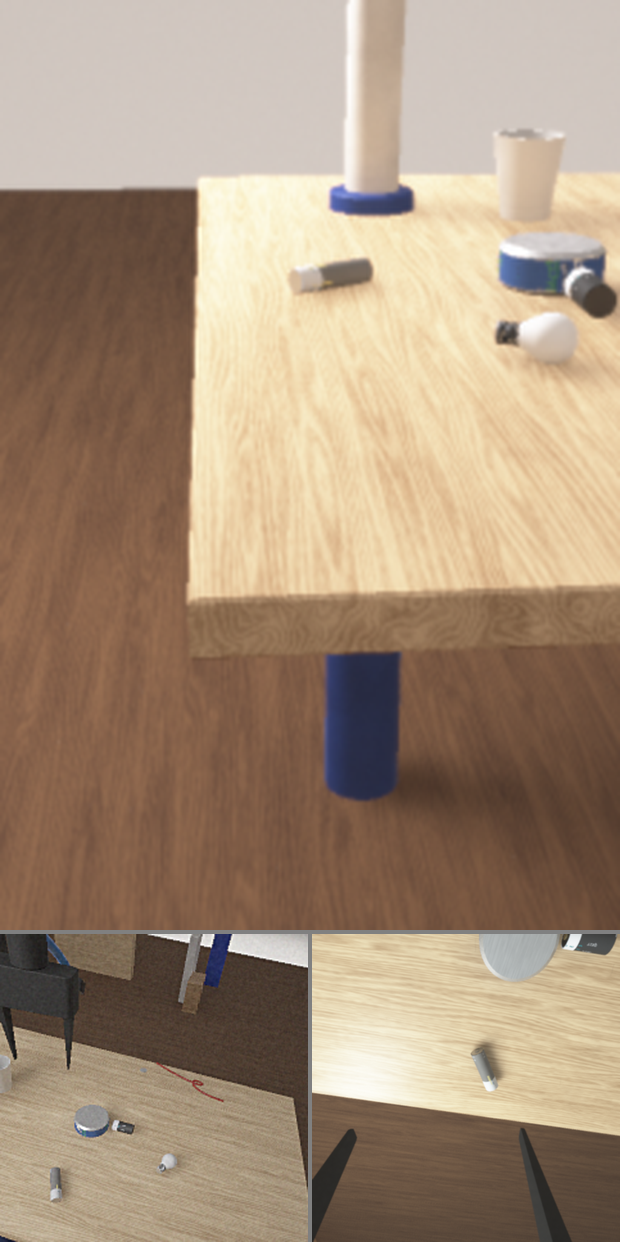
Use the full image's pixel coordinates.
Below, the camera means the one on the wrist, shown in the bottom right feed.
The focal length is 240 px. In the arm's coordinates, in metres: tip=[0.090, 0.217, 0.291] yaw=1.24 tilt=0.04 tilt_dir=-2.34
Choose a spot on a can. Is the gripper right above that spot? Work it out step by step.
Can: pixel (517, 953)
Where the gripper would land: (461, 1004)
Offset right in the picture ≈ 0.065 m
Offset up in the picture ≈ 0.064 m
Picture right, in the arm's axes = (cos(yaw), sin(yaw)) = (cos(1.24), sin(1.24)) = (0.325, 0.946)
Picture up, in the arm's axes = (-sin(yaw), cos(yaw)) = (-0.946, 0.325)
Move = offset right × picture right + offset up × picture up = 0.065 × (0.325, 0.946) + 0.064 × (-0.946, 0.325) = (-0.039, 0.082) m
Goal = tip + move = (0.090, 0.217) + (-0.039, 0.082) = (0.051, 0.299) m
Length of the move = √((-0.039)² + 0.082²) = 0.091 m
Lined up (within 0.02 m)? 0.091 ≥ 0.02, so no
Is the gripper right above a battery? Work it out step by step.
Battery: pixel (485, 1068)
Where the gripper would land: (461, 1004)
Offset right in the picture ≈ 0.035 m
Offset up in the picture ≈ -0.089 m
Picture right, in the arm's axes = (cos(yaw), sin(yaw)) = (cos(1.24), sin(1.24)) = (0.325, 0.946)
Picture up, in the arm's axes = (-sin(yaw), cos(yaw)) = (-0.946, 0.325)
Move = offset right × picture right + offset up × picture up = 0.035 × (0.325, 0.946) + (-0.089) × (-0.946, 0.325) = (0.096, 0.004) m
Goal = tip + move = (0.090, 0.217) + (0.096, 0.004) = (0.186, 0.221) m
Length of the move = √(0.096² + 0.004²) = 0.096 m
Lined up (within 0.02 m)? 0.096 ≥ 0.02, so no
